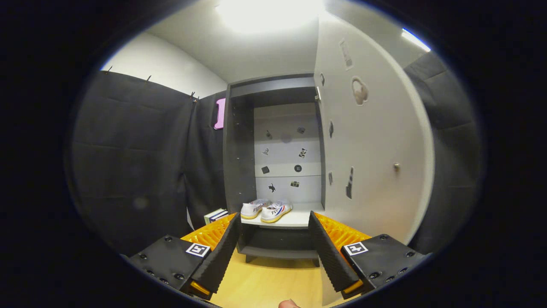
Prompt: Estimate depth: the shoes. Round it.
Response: 20 inches

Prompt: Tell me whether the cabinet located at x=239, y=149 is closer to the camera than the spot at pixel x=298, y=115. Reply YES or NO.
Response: YES

